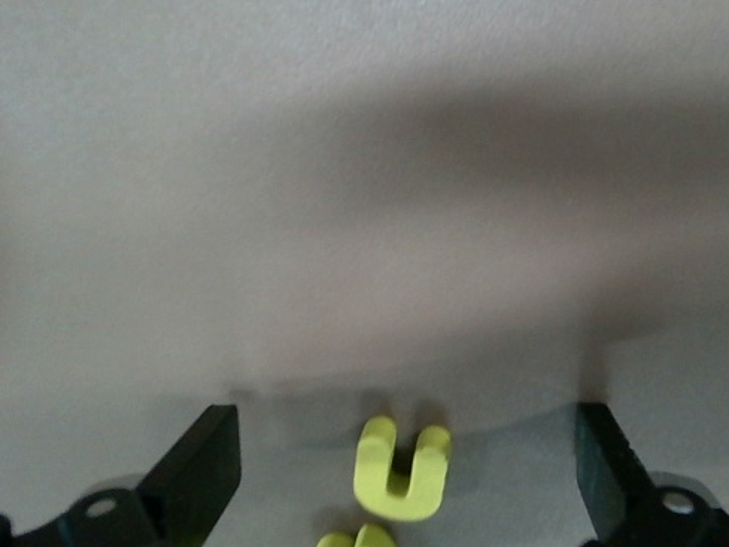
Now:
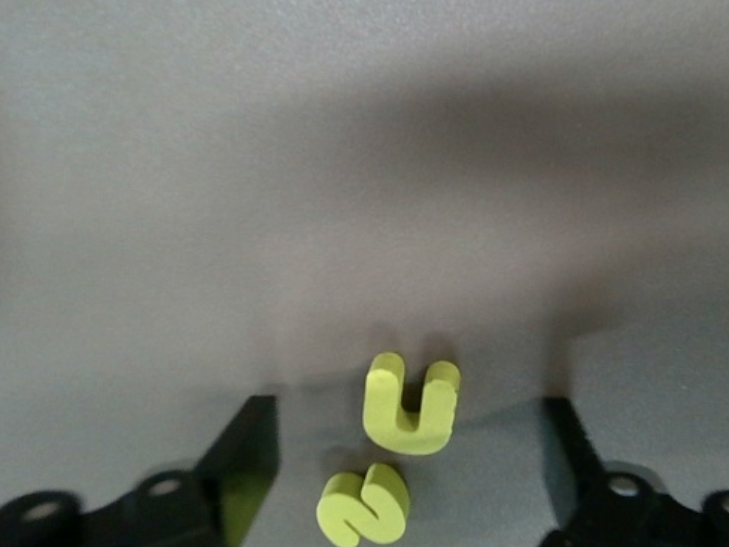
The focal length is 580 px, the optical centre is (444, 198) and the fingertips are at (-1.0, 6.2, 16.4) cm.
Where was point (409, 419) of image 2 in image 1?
[400, 484]
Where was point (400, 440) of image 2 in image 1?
[390, 505]
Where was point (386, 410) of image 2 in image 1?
[377, 476]
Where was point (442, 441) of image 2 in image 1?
[432, 507]
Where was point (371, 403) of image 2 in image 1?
[362, 468]
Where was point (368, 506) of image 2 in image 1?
out of view
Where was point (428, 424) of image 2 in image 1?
[418, 491]
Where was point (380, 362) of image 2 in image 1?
[371, 428]
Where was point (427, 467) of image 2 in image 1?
[417, 529]
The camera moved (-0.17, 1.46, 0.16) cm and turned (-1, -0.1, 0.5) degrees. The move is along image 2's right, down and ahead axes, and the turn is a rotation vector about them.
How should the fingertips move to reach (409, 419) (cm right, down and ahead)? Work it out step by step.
Match in image 1: (400, 484)
Lens distortion: small
Without the rotation = (400, 484) rotated by (1, 0.1, -0.5) degrees = (404, 472)
Shift in y = 472 - 419 = 53 px
Pixels from centre = 472 - 198 = 274 px
Depth = (focal length · move down - pixels from centre · move ahead) / shift = (580 · 1.46 - 274 · 0.16) / 53 = (846.8 - 43.84) / 53 = 802.96 / 53 = 15.2 cm
Right of the camera = (x - centre x) · depth / focal length = (409 - 444) · 15.2 / 580 = -0.9 cm
Down from the camera = (y - centre y) · depth / focal length = (419 - 198) · 15.2 / 580 = 5.8 cm
From the fingertips = (right, down, depth) - fingertips = (-0.9, 5.8, 15.2) - (-1.0, 6.2, 16.4) = (0.1, -0.4, -1.2) cm
Between the fingers? yes
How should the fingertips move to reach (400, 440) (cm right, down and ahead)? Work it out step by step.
Match in image 1: (390, 505)
Lens distortion: small
Without the rotation = (390, 505) rotated by (1, 0.1, -0.5) degrees = (394, 493)
Shift in y = 493 - 440 = 53 px
Pixels from centre = 493 - 198 = 295 px
Depth = (focal length · move down - pixels from centre · move ahead) / shift = (580 · 1.46 - 295 · 0.16) / 53 = (846.8 - 47.2) / 53 = 799.6 / 53 = 15.1 cm
Right of the camera = (x - centre x) · depth / focal length = (400 - 444) · 15.1 / 580 = -1.1 cm
Down from the camera = (y - centre y) · depth / focal length = (440 - 198) · 15.1 / 580 = 6.3 cm
From the fingertips = (right, down, depth) - fingertips = (-1.1, 6.3, 15.1) - (-1.0, 6.2, 16.4) = (-0.1, 0.1, -1.3) cm
Between the fingers? yes
